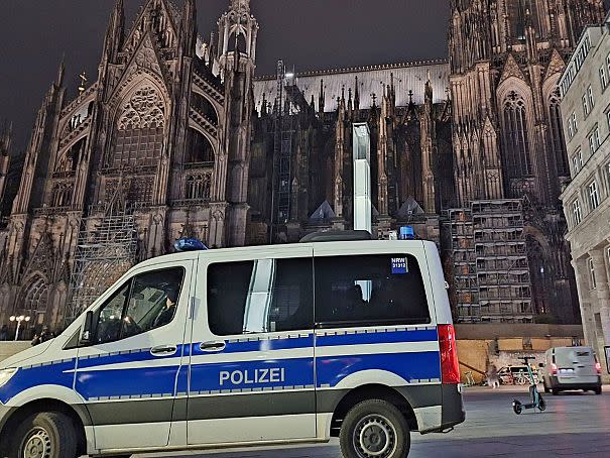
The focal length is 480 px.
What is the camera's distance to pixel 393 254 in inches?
188

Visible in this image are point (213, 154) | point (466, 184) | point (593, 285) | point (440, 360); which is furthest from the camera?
point (213, 154)

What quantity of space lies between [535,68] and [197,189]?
28.6 m

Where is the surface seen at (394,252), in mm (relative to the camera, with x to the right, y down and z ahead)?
(900, 237, 4769)

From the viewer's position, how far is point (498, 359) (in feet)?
84.9

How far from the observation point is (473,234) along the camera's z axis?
3401 centimetres

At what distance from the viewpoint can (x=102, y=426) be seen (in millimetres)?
4394

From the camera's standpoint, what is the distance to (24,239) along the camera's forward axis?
3856 centimetres

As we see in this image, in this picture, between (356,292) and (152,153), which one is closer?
(356,292)

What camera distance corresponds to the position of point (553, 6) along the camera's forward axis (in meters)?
39.6

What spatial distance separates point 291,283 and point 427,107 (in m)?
39.1

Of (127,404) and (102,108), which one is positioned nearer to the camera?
(127,404)

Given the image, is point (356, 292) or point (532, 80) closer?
point (356, 292)

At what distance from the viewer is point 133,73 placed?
43366 millimetres

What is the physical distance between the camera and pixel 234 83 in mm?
40406

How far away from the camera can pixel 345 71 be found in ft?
196

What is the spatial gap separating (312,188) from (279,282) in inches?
1548

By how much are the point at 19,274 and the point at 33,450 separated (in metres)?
38.1

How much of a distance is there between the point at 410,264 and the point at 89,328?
320cm

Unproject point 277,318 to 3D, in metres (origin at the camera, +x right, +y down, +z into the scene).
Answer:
(-0.26, 0.85, 4.56)

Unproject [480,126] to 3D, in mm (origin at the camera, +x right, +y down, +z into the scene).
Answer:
(13452, -7842, 36316)

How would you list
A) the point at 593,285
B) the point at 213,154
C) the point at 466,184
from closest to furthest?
the point at 593,285, the point at 466,184, the point at 213,154

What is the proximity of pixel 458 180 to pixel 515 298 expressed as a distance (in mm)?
9762
